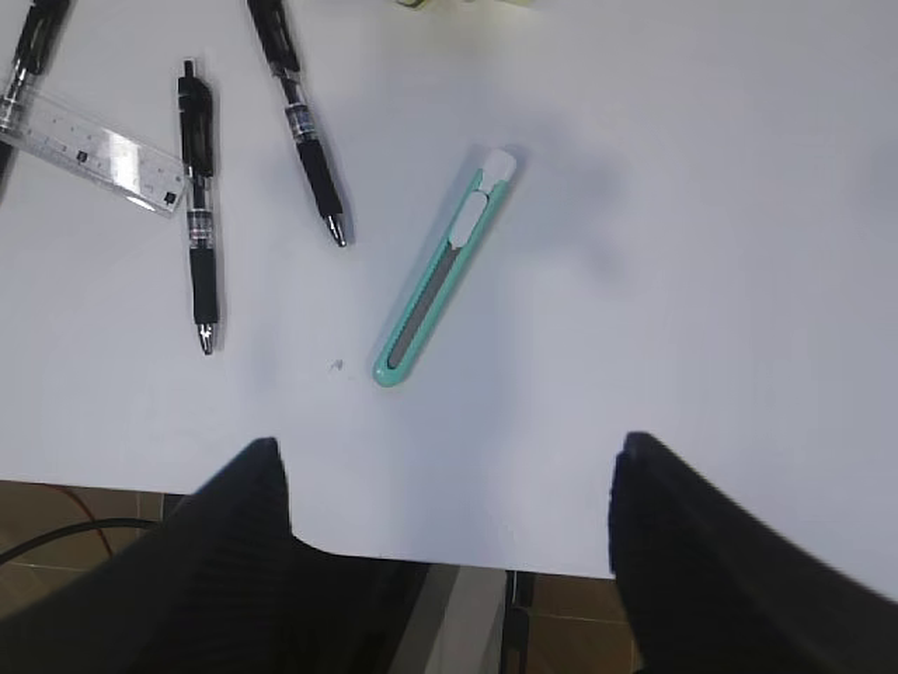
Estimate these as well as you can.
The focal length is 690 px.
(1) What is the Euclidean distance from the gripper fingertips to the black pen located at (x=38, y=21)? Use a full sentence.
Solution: Measured from the fingertips, the black pen located at (x=38, y=21) is 36.3 cm away.
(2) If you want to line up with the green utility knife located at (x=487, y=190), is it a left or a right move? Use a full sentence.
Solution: With respect to the fingers, the green utility knife located at (x=487, y=190) is located on the right.
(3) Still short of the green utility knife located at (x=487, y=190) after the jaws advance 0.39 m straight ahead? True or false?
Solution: false
